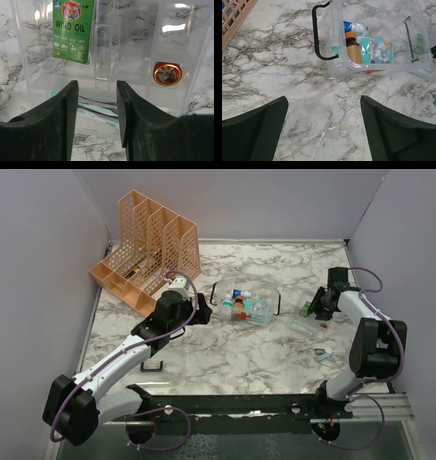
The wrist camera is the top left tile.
The green box at (72,26) is located 5.0 cm from the end effector's fingertips.
With respect to the gripper tips, the lateral displacement of the small round red tin at (167,74) is 6.3 cm to the right.
For the fingertips to be even with the small round red tin at (167,74), the arm must advance 1.4 cm.
